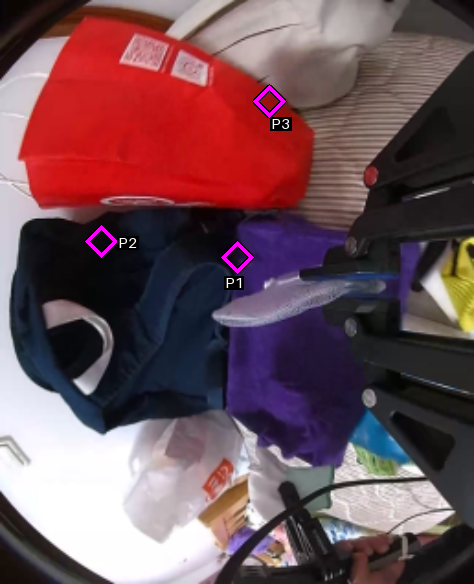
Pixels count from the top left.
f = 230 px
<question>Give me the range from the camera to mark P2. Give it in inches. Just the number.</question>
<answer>9.6</answer>
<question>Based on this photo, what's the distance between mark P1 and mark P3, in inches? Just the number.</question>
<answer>7.5</answer>
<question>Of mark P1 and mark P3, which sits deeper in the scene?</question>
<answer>mark P1</answer>
